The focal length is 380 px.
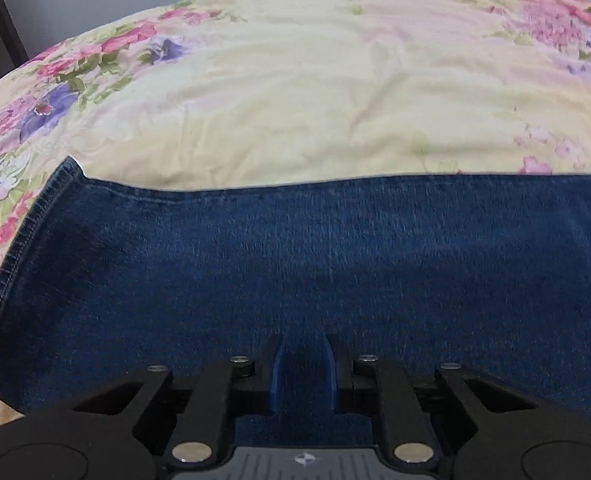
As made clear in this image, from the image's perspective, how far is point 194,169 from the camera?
28.2cm

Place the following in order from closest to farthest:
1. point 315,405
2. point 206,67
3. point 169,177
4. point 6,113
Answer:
point 315,405 → point 169,177 → point 206,67 → point 6,113

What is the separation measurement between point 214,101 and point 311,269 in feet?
0.714

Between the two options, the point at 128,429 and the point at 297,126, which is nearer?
the point at 128,429

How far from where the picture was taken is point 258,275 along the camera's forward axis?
0.208 m

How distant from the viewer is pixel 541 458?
0.049 m

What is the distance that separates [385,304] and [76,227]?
0.663 feet

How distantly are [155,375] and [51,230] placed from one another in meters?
0.182

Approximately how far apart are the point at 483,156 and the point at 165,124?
275 millimetres

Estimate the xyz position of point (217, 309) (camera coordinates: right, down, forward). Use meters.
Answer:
(-0.042, 0.037, 0.196)

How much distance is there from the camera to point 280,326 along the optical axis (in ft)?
0.612

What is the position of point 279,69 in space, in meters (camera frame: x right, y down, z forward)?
(-0.017, -0.176, 0.364)

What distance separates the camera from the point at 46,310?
0.635ft

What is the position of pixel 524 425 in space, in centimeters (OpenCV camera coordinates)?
(4.6, 3.7, 6.0)

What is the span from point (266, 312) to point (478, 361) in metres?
0.110

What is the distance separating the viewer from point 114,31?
605 mm

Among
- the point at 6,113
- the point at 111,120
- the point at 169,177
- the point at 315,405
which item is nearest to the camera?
the point at 315,405

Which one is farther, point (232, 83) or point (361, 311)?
point (232, 83)

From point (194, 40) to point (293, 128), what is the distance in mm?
284

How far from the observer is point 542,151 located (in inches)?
10.12

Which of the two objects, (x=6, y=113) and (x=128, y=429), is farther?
(x=6, y=113)

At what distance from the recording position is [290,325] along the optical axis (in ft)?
0.610

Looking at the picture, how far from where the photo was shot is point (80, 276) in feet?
0.693
